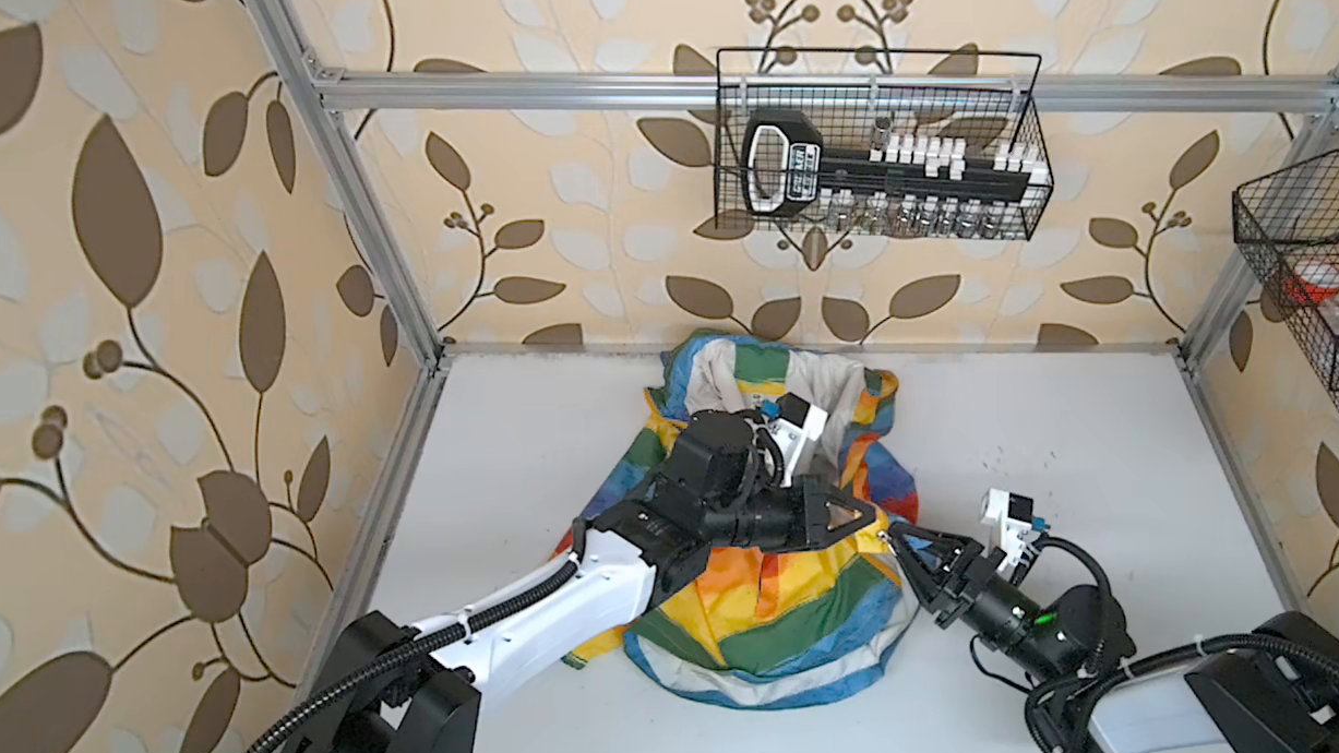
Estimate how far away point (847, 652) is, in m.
0.891
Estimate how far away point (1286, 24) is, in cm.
88.3
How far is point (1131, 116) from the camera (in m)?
0.966
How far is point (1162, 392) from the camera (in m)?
1.181
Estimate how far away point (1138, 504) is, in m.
1.054
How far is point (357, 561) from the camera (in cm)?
105.5
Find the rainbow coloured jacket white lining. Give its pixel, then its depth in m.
(824, 624), 0.918 m
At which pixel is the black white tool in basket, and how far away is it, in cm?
(786, 164), 84.4 cm
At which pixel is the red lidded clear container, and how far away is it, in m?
(1317, 282), 0.817 m
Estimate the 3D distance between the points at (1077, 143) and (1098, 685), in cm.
66.5
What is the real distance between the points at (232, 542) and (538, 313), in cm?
52.5
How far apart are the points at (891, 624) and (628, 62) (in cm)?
70.3
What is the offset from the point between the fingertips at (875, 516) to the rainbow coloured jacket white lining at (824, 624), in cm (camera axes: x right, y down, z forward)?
-3.9, 13.8, 13.6
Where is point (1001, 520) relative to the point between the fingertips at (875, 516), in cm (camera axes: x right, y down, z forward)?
12.4, 0.4, 0.8
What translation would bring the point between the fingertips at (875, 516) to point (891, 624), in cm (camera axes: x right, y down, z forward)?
3.3, 13.3, 11.4
